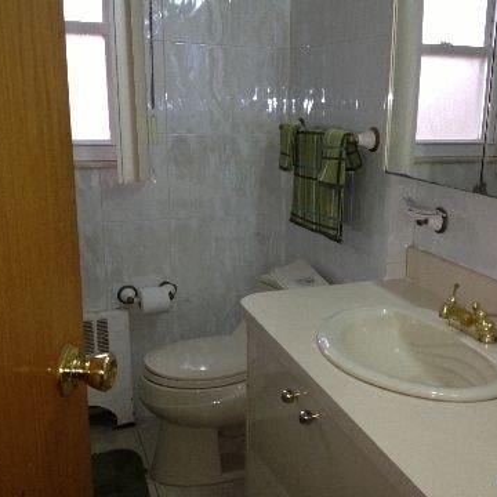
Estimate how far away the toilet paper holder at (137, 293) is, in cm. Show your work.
Edges: (116, 295), (177, 289)
True span ≈ 25.0 cm
Apparent span = √((177 − 116)² + (295 − 289)²) = 61 px
Focal length ≈ 580 px
Distance = focal length × true span ÷ apparent span = 580 × 25.0 ÷ 61 = 237.7 cm
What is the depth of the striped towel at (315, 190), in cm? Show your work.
Edges: (332, 128), (332, 240)
True span ≈ 38.6 cm
Apparent span = 240 − 128 = 112 px
Distance = focal length × true span ÷ apparent span = 580 × 38.6 ÷ 112 = 199.9 cm
